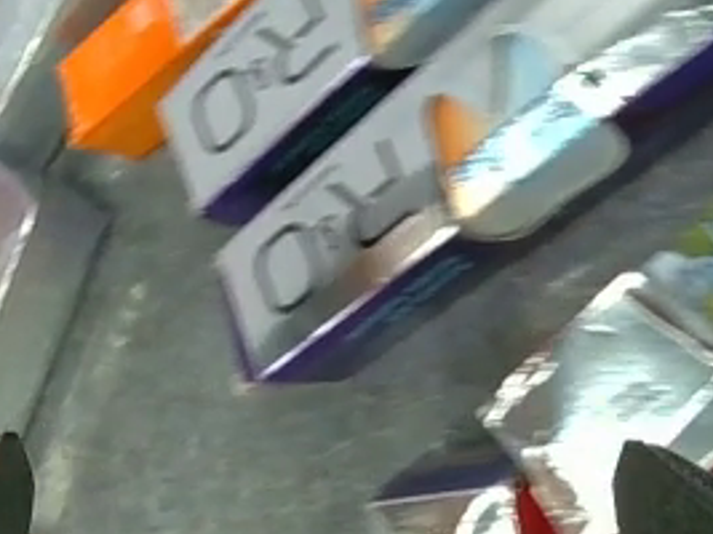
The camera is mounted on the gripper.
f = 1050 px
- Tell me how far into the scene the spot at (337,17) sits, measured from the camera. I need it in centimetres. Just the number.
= 32
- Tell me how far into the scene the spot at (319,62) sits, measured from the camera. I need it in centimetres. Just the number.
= 32
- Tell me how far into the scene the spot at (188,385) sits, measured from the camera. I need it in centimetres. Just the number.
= 40
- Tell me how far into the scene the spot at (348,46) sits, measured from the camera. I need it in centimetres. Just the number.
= 31
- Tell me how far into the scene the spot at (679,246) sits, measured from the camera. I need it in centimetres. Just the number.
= 24
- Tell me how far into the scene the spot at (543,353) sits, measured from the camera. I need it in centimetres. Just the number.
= 26
